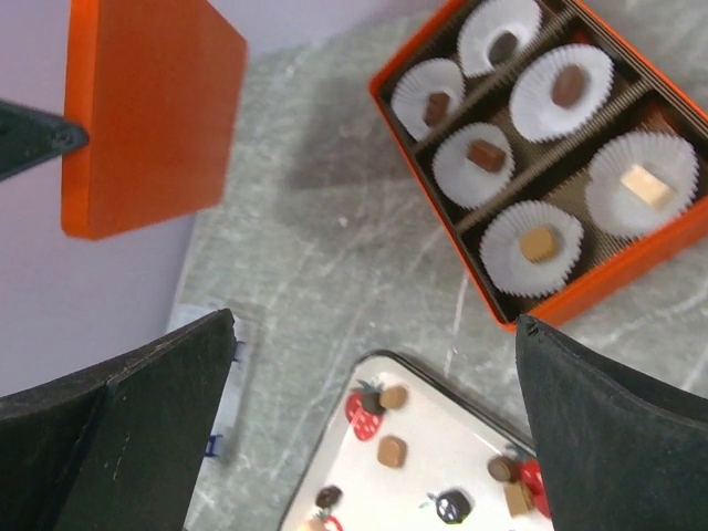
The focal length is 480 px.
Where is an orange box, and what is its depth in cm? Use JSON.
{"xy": [648, 105], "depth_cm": 37.0}
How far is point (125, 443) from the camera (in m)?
0.090
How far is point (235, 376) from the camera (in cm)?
63.8
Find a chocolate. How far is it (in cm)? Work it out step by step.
Position in the image: (568, 89)
Endpoints: (559, 105), (578, 67)
Size in pixels = sqrt((578 - 559)^2 + (105 - 67)^2) = 42 px
Real size ≈ 3.6 cm
Depth = focal length * real size / size in pixels = 480 * 3.6 / 42 = 41.1 cm
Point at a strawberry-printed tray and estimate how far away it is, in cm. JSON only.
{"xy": [417, 467], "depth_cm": 44.6}
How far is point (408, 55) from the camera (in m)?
0.512
